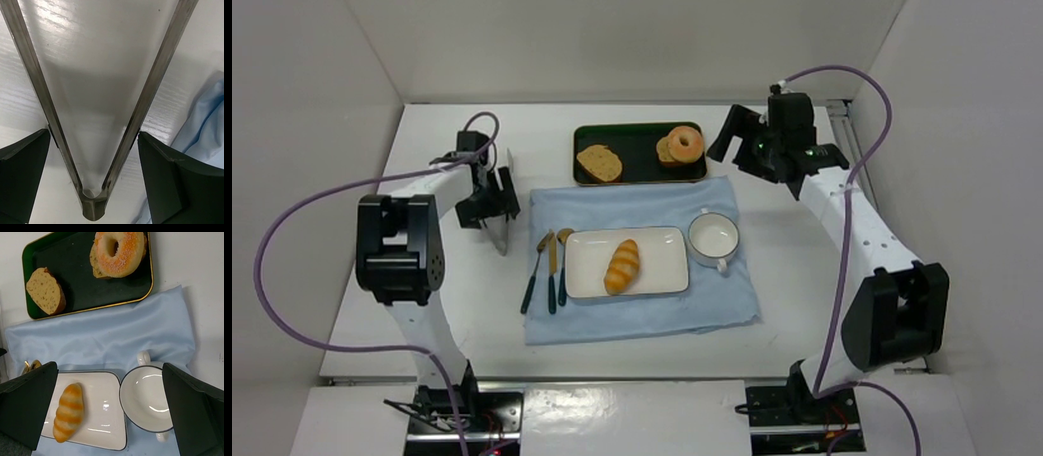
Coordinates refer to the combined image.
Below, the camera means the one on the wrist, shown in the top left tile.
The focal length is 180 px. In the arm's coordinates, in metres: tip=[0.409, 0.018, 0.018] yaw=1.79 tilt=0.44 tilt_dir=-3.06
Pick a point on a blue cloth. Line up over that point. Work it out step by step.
Blue cloth: pixel (220, 122)
Where the gripper would land: (92, 132)
Error right in the image ~ 0.089 m
Error up in the image ~ 0.020 m
Image right, in the arm's axes = (cos(yaw), sin(yaw)) = (cos(1.79), sin(1.79)) = (-0.217, 0.976)
Image up, in the arm's axes = (-sin(yaw), cos(yaw)) = (-0.976, -0.217)
Move = error right * image right + error up * image up = 0.089 * (-0.217, 0.976) + 0.020 * (-0.976, -0.217) = (-0.039, 0.083) m
New position = tip + move = (0.409, 0.018) + (-0.039, 0.083) = (0.370, 0.101) m
Distance to move = sqrt((-0.039)**2 + 0.083**2) = 0.092 m
Lined up before the move (within 0.02 m)? 0.092 >= 0.02, so no
